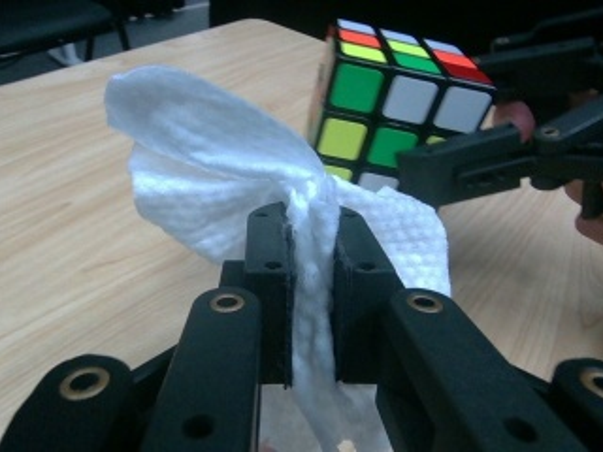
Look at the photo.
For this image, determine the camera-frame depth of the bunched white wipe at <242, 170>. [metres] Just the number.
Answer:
0.129
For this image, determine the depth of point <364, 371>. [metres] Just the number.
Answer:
0.081
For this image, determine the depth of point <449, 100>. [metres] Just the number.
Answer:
0.140
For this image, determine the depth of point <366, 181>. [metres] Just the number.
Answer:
0.161
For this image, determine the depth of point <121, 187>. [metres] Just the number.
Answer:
0.273
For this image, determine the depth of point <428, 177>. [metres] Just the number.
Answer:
0.148
